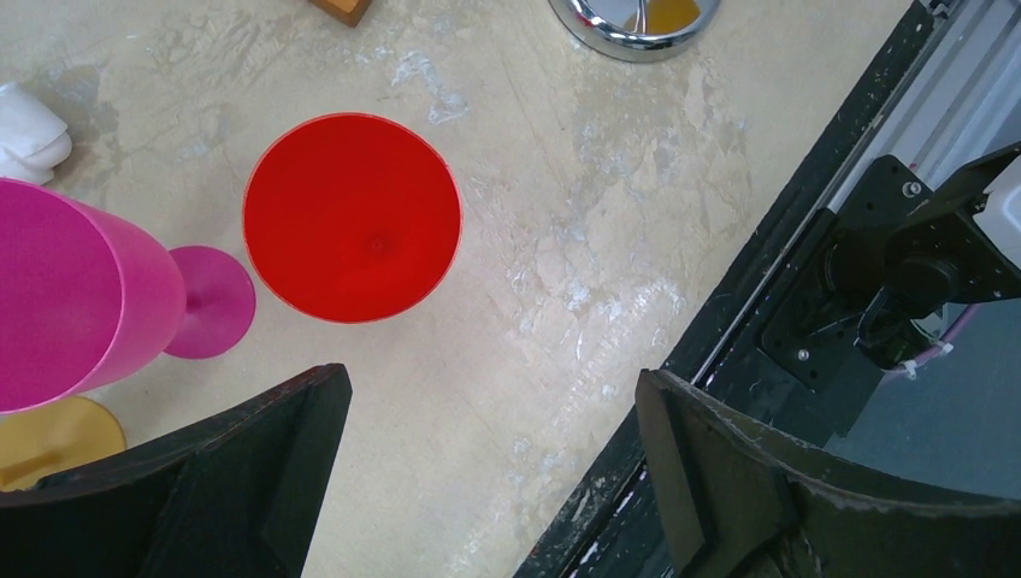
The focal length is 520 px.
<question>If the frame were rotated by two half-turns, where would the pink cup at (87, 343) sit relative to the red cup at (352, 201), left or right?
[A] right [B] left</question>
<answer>B</answer>
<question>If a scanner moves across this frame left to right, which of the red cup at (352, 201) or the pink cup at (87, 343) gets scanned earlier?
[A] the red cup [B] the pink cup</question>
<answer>B</answer>
